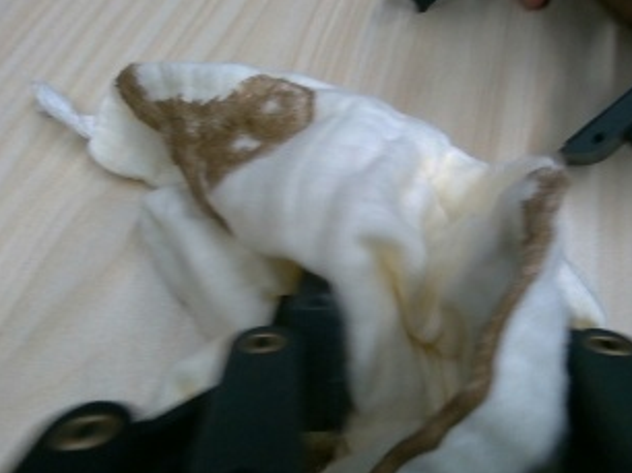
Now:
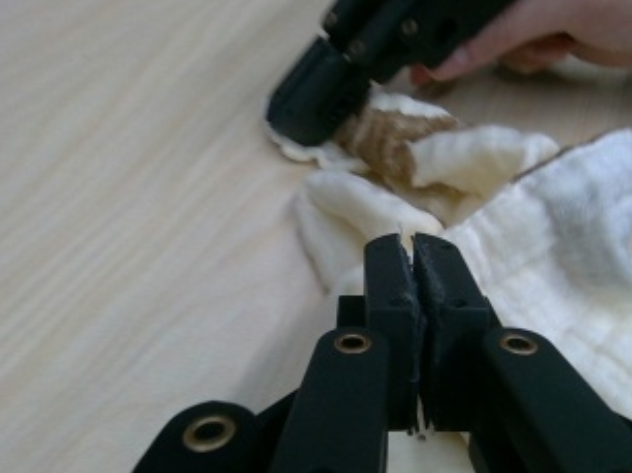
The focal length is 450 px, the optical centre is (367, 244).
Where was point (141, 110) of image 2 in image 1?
out of view
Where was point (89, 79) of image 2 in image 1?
out of view
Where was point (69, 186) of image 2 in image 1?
out of view
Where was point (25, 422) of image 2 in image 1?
out of view
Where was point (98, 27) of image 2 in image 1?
out of view
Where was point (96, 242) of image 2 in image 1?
out of view
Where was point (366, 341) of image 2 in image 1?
on the gripper
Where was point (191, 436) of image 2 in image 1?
on the gripper
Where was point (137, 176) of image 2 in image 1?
out of view
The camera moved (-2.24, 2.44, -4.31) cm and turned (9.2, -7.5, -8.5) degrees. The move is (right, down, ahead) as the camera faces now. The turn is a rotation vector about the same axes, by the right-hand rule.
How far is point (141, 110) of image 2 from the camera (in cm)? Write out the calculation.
Match in image 1: out of view, so can't triangulate
Depth by eye ~ 20.7 cm
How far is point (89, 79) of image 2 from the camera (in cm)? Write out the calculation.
Match in image 1: out of view, so can't triangulate
Depth by eye ~ 21.6 cm
